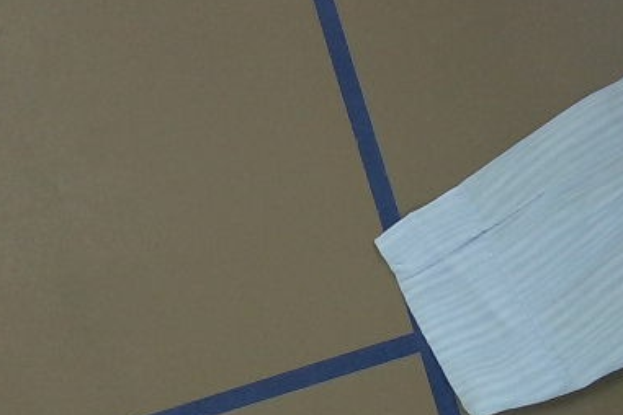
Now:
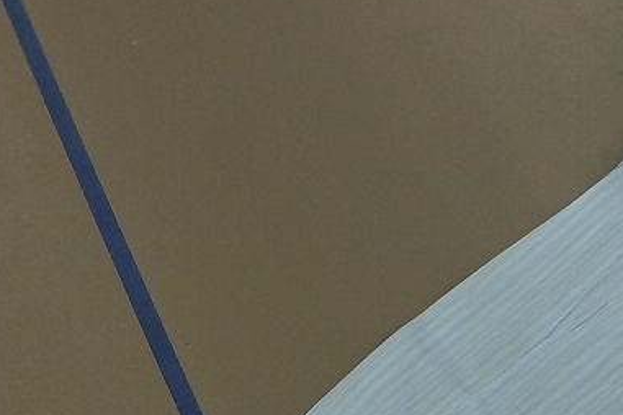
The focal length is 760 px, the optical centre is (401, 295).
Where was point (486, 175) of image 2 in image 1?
out of view
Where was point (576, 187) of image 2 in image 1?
out of view
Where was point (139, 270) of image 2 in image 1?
[334, 1]
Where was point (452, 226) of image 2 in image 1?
out of view
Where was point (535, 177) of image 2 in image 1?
out of view
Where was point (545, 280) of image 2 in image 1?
out of view
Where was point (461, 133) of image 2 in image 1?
out of view
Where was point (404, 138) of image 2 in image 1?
out of view
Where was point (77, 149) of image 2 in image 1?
out of view
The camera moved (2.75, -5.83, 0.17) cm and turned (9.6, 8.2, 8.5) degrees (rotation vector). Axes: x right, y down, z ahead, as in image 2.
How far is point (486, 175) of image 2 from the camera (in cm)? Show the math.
Same point in image 1: out of view, so can't triangulate
Estimated depth ≈ 39.9 cm
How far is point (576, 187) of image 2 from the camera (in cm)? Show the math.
Same point in image 1: out of view, so can't triangulate
Estimated depth ≈ 39.9 cm
